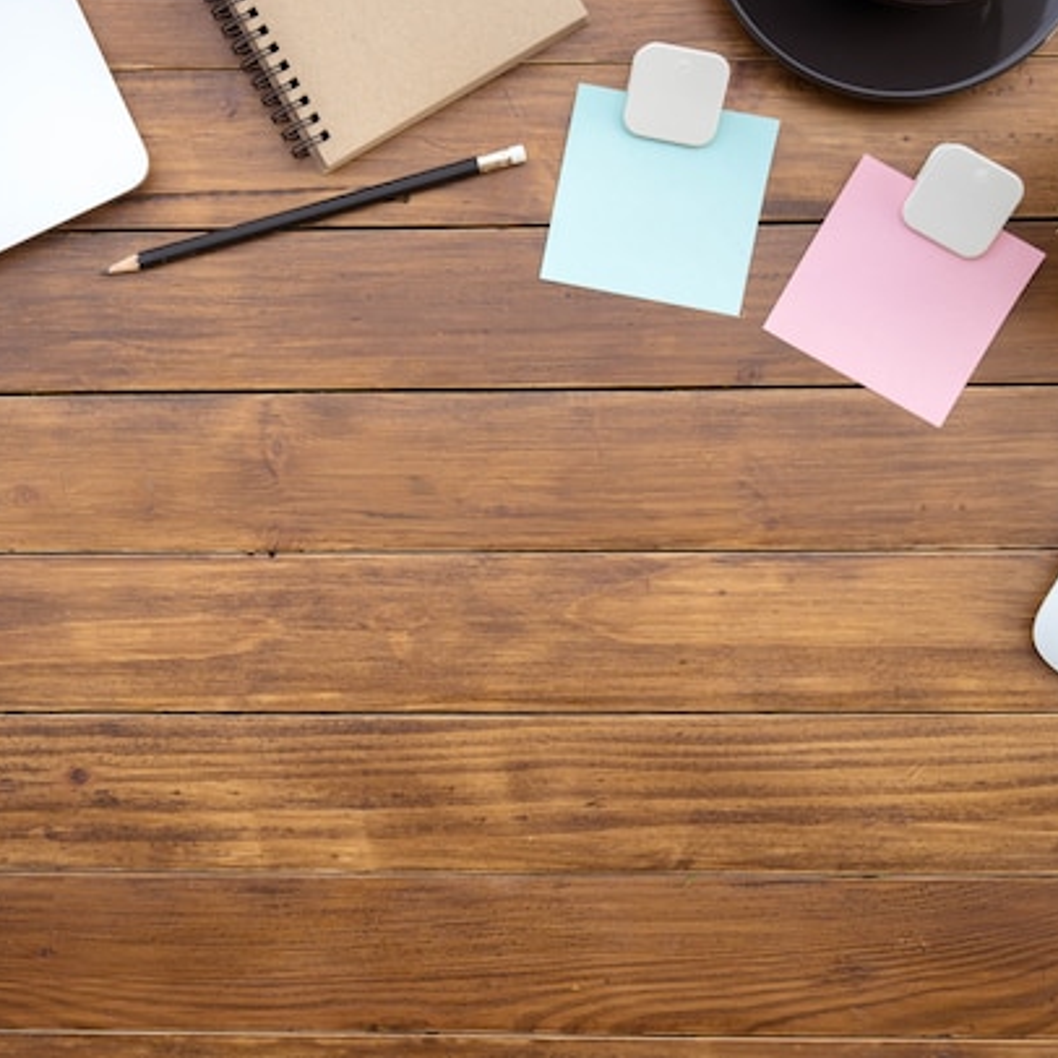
For a two-finger grasp, how wide is the white binder clip @ (962, 199) in centimeters? A rough figure will do.
Answer: 4 cm
how wide the pink sticky note @ (897, 298) is in centimeters? A rough figure will do.
Answer: 8 cm
Does the blue sticky note @ (657, 207) surpass 10 cm in width? Write 1 for yes and 0 for no.
Answer: 0
I'd like the distance from the camera to the blue sticky note @ (657, 207). Report lengths in centimeters. A rough figure will do.
Answer: 86 cm
How much distance lies between the blue sticky note @ (657, 207) and the pink sticky note @ (897, 298), point to point in centimeters? A rough figure will do.
Answer: 10 cm
